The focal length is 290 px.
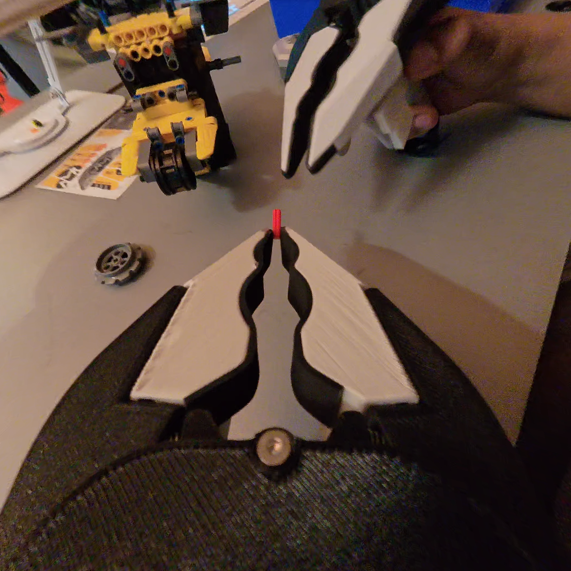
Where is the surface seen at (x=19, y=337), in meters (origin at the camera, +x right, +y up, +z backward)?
(-0.203, -0.038, -0.224)

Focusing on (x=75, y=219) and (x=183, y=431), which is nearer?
(x=183, y=431)

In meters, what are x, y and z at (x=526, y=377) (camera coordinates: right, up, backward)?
(0.121, -0.045, -0.154)

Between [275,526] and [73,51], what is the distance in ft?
14.933

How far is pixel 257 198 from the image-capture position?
255 mm

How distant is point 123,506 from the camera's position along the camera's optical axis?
4.8cm

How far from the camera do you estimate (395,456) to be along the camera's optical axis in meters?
0.054

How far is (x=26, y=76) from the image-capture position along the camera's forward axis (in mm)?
1393

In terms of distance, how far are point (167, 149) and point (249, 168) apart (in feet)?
0.302

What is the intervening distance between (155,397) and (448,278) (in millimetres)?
182

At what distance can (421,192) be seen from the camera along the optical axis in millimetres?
226

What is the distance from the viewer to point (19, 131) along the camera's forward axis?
392 mm

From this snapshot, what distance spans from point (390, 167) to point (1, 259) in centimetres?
37.1

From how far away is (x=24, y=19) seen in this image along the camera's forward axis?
0.273 metres

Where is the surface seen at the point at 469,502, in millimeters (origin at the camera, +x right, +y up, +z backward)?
(29, -33, -49)

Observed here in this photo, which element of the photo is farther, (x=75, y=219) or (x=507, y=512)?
(x=75, y=219)

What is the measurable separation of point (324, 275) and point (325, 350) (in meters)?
0.032

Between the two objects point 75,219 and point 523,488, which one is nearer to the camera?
point 523,488

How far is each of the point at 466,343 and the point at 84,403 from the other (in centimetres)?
17.6

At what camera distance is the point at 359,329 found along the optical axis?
0.083 metres

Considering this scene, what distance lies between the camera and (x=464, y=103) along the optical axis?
22.2 centimetres
